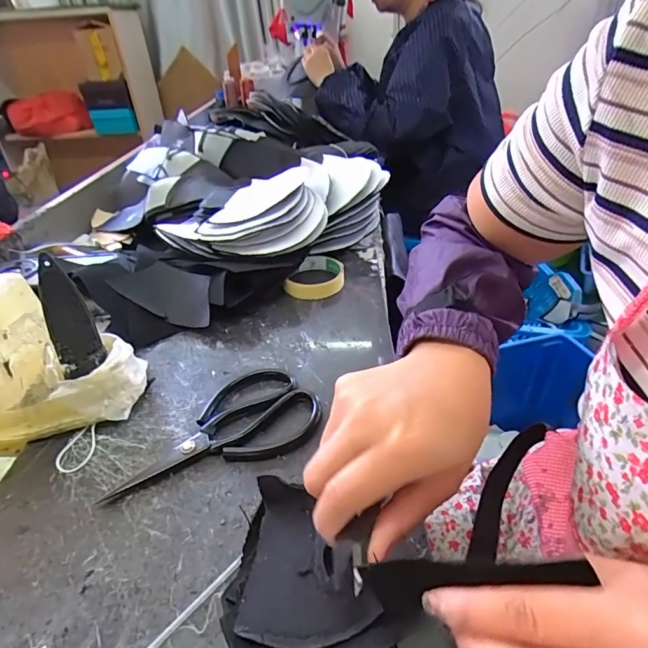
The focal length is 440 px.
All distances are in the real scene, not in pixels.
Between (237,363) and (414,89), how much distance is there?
0.856m

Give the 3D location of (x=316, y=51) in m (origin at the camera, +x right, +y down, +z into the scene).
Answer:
(-0.020, -0.729, 1.169)

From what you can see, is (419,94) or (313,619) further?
(419,94)

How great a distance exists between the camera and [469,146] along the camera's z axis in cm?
119.7

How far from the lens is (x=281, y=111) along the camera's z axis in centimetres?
111.2

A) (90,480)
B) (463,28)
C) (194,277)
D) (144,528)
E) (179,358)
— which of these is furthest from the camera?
(463,28)

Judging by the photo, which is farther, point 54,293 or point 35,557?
point 54,293

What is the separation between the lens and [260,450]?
14.46 inches

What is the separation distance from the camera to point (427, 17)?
1.007 m

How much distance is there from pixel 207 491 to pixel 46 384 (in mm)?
188

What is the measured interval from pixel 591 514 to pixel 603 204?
16.5 centimetres

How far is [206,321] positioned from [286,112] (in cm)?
80.4

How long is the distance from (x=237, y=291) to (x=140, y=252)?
0.594 feet

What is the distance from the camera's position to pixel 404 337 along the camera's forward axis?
0.923ft

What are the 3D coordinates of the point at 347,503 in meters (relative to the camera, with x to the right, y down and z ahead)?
(0.011, 0.085, 0.207)

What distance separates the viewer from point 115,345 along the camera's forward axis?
1.364 feet

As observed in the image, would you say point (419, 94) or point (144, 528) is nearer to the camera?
point (144, 528)

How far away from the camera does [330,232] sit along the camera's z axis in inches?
25.20

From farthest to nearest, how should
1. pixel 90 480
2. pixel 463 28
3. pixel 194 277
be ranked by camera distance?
pixel 463 28 > pixel 194 277 > pixel 90 480

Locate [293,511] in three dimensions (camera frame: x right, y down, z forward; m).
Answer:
(-0.019, 0.118, 0.274)

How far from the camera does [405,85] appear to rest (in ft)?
3.358

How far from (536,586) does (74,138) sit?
9.107 feet

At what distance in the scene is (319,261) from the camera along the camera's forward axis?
2.052ft
